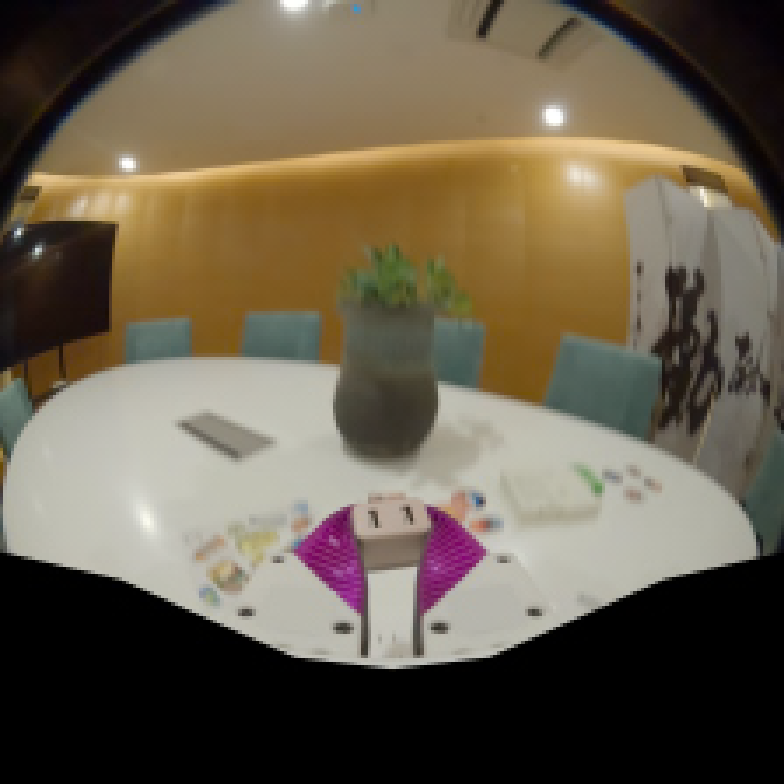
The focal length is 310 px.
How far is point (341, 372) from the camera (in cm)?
54.9
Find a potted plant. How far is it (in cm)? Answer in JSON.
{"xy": [386, 404], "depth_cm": 50.5}
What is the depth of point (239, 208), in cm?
243.9
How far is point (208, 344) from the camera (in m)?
2.716
